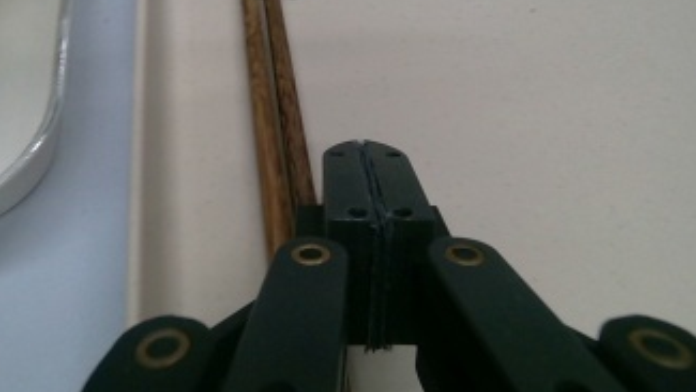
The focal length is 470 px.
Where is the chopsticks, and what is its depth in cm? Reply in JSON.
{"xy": [273, 58], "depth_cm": 13.8}
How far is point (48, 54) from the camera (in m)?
0.134
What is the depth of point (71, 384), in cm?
9.2
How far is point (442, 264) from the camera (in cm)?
6.8
